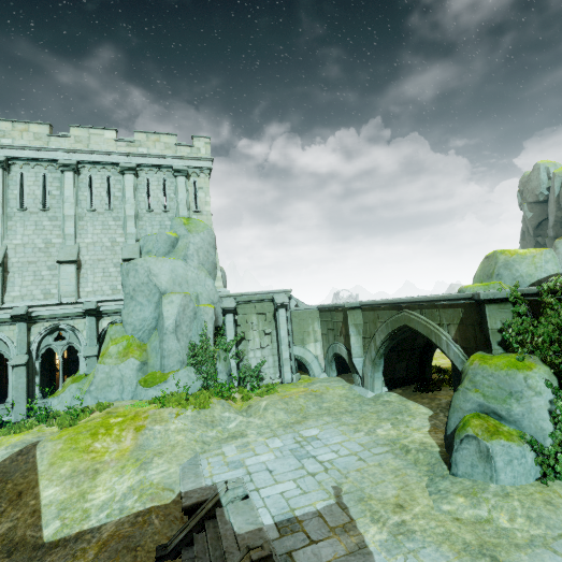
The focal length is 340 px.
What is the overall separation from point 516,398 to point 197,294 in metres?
16.2

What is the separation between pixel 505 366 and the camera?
31.6 ft

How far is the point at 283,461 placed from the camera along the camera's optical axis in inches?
469

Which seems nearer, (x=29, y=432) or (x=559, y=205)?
(x=29, y=432)

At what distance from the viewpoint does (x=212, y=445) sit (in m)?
14.1

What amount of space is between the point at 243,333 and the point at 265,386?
360cm

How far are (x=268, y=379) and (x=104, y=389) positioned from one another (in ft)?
30.2

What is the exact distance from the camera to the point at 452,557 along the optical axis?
6825 mm

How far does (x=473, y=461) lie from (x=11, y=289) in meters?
22.5

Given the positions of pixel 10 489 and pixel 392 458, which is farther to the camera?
pixel 10 489

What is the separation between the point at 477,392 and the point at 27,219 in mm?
23521

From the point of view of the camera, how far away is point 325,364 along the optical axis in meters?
23.9

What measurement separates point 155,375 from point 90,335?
14.9ft

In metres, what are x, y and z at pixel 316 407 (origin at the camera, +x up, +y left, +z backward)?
(-6.27, -1.81, -17.37)

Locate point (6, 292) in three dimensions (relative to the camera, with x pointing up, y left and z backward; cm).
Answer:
(-58, 1458, -1928)

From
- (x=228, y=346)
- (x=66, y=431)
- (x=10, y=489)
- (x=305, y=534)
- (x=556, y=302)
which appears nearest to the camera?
(x=305, y=534)

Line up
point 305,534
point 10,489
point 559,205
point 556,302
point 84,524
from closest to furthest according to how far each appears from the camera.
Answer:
point 305,534 → point 556,302 → point 84,524 → point 10,489 → point 559,205

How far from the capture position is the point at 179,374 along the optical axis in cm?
1877

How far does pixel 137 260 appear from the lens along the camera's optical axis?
2015 centimetres

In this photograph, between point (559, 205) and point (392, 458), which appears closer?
point (392, 458)

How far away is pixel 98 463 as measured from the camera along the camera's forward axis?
12902 millimetres

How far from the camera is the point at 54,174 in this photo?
20.8 m

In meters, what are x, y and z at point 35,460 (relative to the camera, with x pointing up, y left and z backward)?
(-6.35, 8.67, -13.09)
